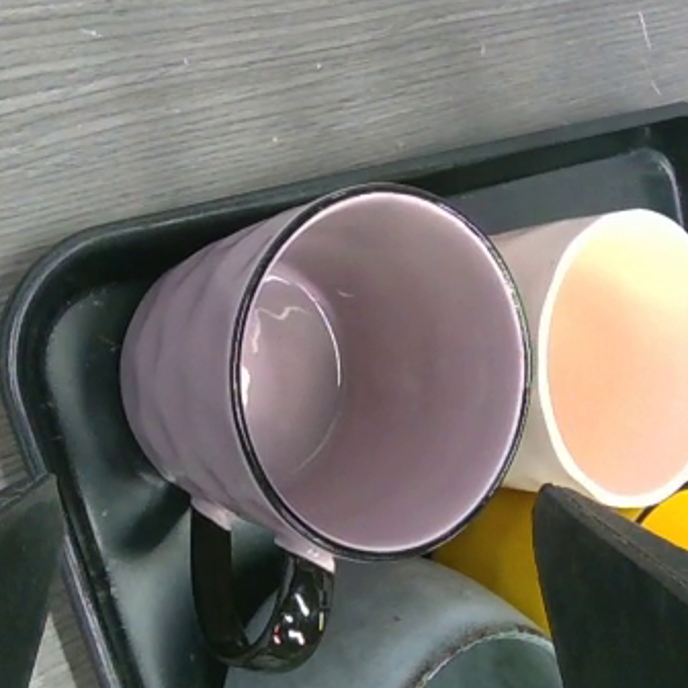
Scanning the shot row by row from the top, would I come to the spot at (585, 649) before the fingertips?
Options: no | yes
no
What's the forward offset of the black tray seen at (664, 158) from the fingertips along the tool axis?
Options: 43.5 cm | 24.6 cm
24.6 cm
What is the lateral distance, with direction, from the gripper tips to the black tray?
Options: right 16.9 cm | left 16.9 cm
right 16.9 cm
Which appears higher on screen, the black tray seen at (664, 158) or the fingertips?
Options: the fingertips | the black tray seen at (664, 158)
the black tray seen at (664, 158)
